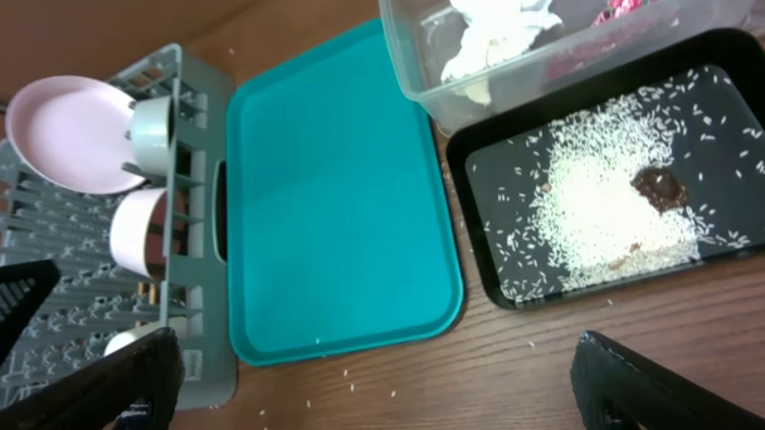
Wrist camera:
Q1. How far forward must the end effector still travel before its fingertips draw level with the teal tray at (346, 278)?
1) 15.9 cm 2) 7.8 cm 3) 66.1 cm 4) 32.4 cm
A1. 4

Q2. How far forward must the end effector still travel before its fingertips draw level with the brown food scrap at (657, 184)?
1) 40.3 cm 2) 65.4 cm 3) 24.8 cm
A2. 3

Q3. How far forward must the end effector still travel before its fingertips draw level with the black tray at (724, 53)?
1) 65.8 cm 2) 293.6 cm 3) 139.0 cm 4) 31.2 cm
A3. 4

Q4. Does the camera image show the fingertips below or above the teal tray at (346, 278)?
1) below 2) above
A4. 1

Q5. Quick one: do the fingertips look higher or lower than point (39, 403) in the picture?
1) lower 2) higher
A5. 2

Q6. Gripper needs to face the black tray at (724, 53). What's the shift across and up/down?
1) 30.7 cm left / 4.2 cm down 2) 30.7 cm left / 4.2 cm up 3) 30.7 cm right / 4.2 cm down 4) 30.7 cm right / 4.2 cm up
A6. 4

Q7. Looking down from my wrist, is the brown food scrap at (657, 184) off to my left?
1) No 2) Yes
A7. 1

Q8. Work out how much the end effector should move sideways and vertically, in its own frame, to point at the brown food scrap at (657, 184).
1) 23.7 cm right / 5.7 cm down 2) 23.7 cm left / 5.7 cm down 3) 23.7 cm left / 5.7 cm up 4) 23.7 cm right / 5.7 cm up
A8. 1

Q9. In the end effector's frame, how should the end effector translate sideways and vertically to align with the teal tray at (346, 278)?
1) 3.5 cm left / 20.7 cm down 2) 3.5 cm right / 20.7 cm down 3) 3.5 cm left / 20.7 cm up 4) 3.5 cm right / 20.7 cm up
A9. 1

